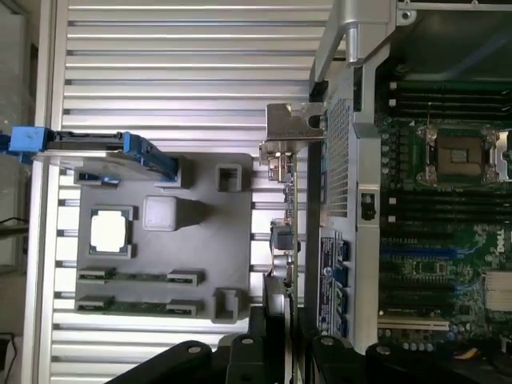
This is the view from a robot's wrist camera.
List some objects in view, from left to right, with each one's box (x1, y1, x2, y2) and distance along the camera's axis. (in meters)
1. gray plastic tray: [76, 154, 252, 322], 0.385 m
2. green motherboard: [378, 82, 512, 351], 0.366 m

